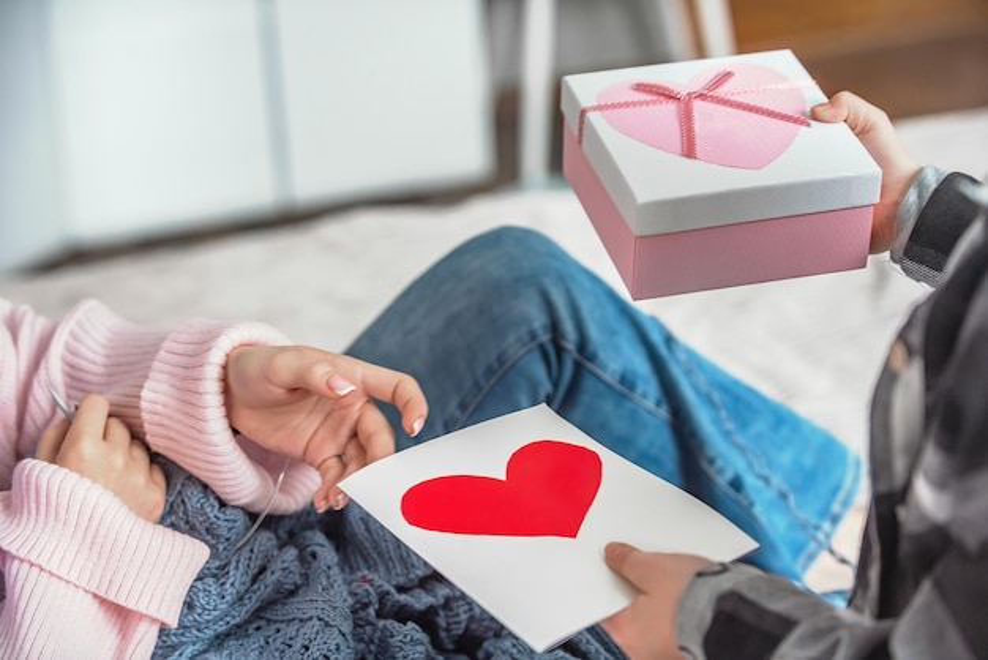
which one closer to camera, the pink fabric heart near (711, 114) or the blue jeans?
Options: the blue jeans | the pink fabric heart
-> the pink fabric heart
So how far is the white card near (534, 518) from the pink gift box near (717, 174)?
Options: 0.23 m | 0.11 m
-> 0.23 m
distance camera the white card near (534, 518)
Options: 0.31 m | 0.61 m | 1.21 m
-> 1.21 m
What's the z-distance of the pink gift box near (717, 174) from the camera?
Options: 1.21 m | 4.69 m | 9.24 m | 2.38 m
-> 1.21 m
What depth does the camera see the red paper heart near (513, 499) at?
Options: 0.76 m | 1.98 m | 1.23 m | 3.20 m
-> 1.23 m
